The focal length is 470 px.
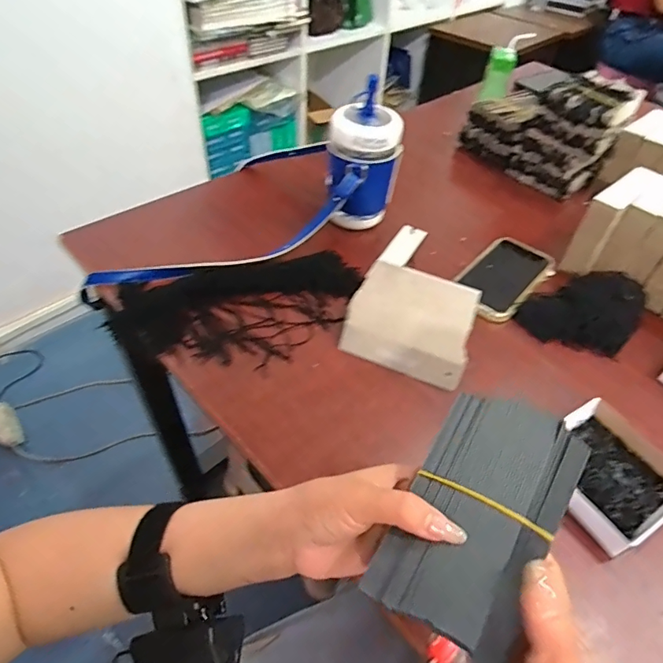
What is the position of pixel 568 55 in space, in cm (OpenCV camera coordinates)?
(96.6, -112.7, 191.9)

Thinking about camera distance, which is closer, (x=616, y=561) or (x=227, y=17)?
(x=616, y=561)

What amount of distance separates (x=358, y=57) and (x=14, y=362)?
1644mm

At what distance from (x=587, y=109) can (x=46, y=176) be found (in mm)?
1271

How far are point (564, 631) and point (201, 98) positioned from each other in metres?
1.704

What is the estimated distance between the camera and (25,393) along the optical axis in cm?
138.6

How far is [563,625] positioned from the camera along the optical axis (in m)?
0.200

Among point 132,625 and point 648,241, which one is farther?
point 132,625

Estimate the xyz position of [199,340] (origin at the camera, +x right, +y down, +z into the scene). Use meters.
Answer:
(-0.142, 0.010, 0.506)

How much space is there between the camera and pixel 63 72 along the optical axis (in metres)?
1.111

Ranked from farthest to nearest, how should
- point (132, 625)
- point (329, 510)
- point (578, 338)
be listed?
point (132, 625)
point (578, 338)
point (329, 510)

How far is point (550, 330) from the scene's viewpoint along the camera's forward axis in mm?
540

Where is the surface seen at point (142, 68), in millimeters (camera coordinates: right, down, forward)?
(-555, -775, 1382)

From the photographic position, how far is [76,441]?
1.258 m

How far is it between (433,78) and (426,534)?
243.3 cm

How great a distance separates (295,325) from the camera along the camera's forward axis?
20.95 inches

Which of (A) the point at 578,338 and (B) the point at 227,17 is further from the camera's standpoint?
(B) the point at 227,17

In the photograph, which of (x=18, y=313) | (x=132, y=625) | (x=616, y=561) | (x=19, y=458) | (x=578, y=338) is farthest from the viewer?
(x=18, y=313)

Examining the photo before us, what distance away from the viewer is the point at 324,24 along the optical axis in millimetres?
1642

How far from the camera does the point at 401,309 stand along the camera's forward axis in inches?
20.17

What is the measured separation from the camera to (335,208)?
23.34 inches

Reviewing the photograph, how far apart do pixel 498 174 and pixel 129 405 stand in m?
1.105

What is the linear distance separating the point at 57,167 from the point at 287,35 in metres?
0.827
